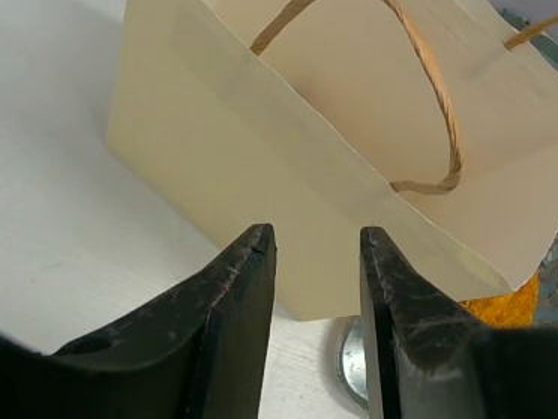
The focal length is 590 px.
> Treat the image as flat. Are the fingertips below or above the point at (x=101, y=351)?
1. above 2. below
1
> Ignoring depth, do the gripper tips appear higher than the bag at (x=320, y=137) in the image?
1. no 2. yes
1
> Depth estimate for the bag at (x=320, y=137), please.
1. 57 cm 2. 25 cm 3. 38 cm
2
